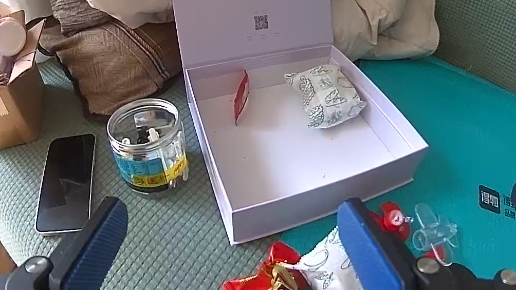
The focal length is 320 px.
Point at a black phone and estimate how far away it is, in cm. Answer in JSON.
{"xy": [66, 175], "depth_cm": 33.7}
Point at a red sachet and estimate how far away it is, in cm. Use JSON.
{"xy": [242, 96], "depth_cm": 40.6}
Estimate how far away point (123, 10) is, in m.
0.361
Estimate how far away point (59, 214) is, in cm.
29.8
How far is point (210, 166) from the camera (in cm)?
32.0
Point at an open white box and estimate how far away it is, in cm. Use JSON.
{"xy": [319, 199], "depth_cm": 27.6}
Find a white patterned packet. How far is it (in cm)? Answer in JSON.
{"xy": [324, 98], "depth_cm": 37.5}
